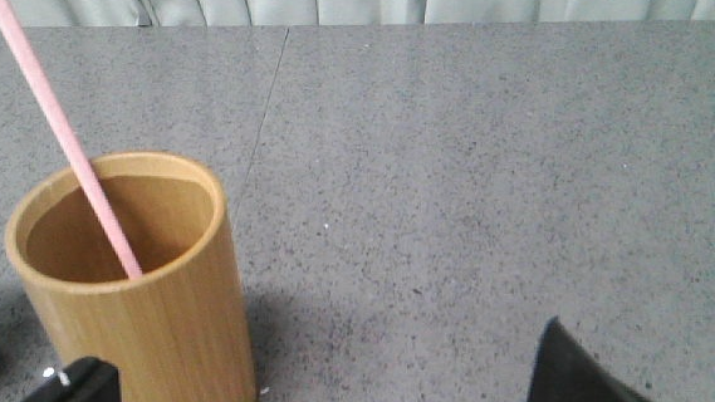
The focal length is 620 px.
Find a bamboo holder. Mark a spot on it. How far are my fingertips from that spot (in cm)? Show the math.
Where the fingertips would meet: at (324, 397), depth ≈ 11.7 cm
Bamboo holder: at (171, 329), depth ≈ 22.9 cm
Ahead = object depth - fingertip depth = 22.9 - 11.7 = 11.2 cm
Right of the fingertips ≈ -5.4 cm
Down from the fingertips ≈ 0.6 cm
Total distance = √(ahead² + right² + down²) = √(11.2² + (-5.4)² + 0.6²) = 12.4 cm
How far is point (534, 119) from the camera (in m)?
0.496
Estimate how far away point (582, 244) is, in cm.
39.2
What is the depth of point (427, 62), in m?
0.576
